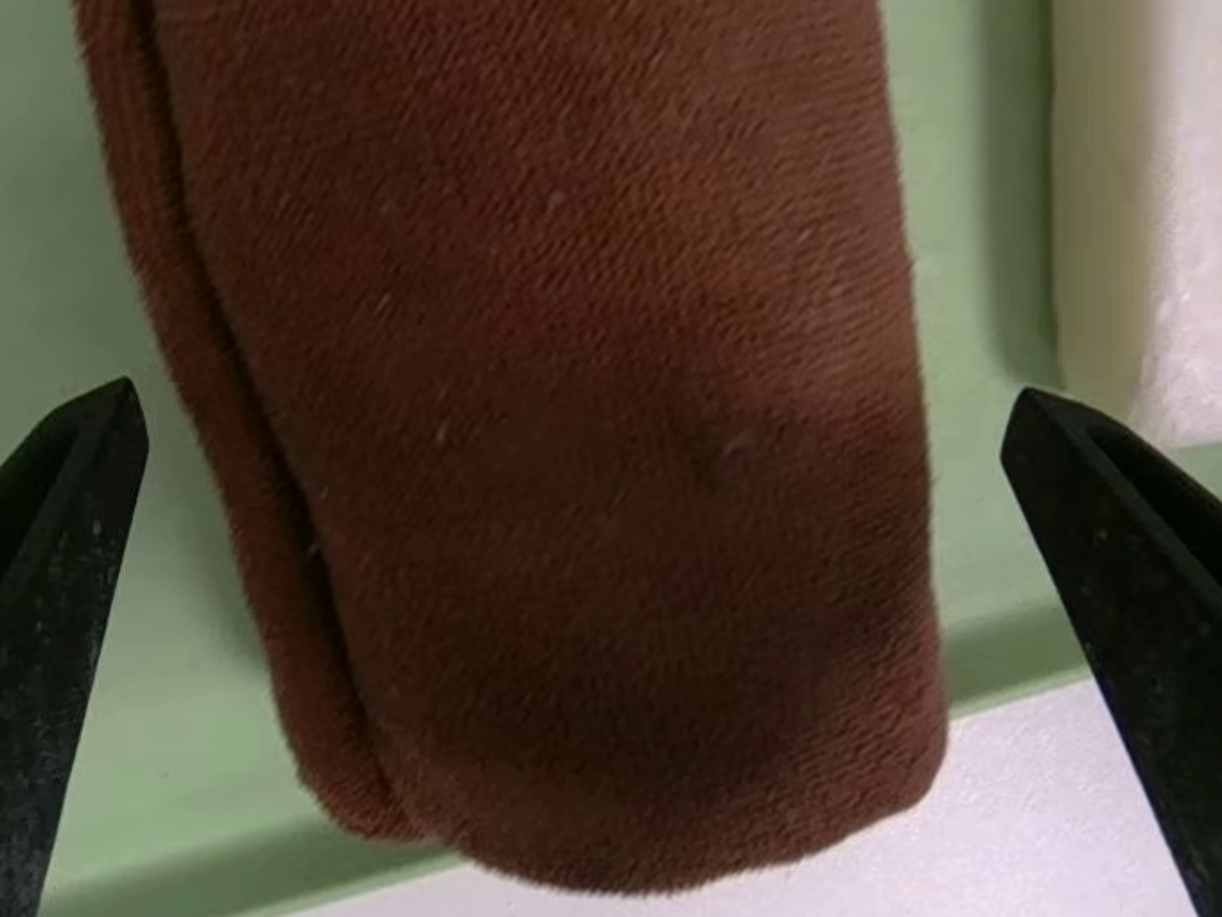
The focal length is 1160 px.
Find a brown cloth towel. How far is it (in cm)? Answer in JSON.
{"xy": [483, 29], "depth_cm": 9.8}
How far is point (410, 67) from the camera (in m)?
0.10
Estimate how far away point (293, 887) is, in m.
0.18
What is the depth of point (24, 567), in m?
0.09
